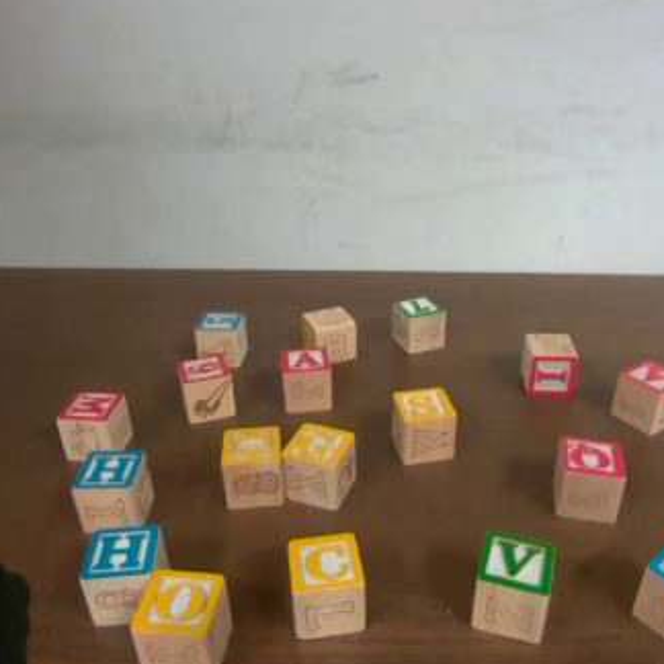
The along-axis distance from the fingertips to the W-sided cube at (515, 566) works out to 0.143 meters.
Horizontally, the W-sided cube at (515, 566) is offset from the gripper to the right.
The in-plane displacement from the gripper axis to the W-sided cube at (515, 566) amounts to 0.067 meters to the right and 0.129 meters down.
